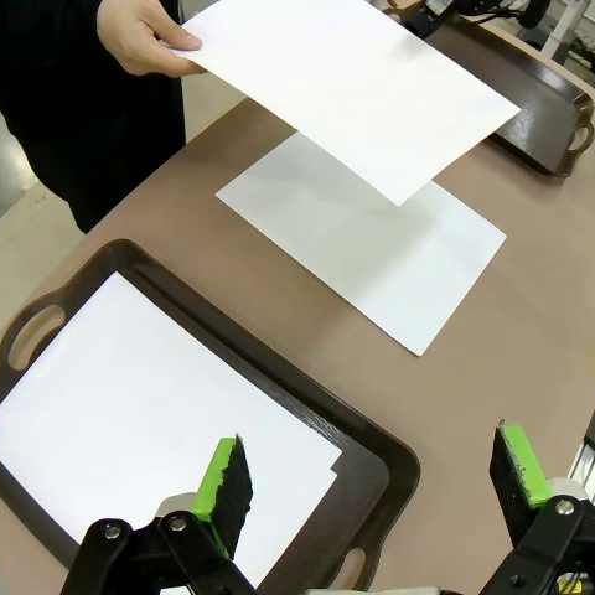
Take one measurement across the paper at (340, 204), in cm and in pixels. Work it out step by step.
Real size ≈ 29.5 cm
Edge pixels: (270, 152), (463, 296)
Size in pixels = √((463 - 270)² + (296 - 152)²) = 241 px
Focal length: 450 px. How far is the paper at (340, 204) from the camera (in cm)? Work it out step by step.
Depth = focal length × real size / size in pixels = 450 × 29.5 / 241 = 55.1 cm
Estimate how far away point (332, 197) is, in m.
0.519
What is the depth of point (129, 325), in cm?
41.5
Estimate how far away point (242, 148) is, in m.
0.524
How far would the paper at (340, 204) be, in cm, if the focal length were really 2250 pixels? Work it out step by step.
Depth = focal length × real size / size in pixels = 2250 × 29.5 / 241 = 275.4 cm
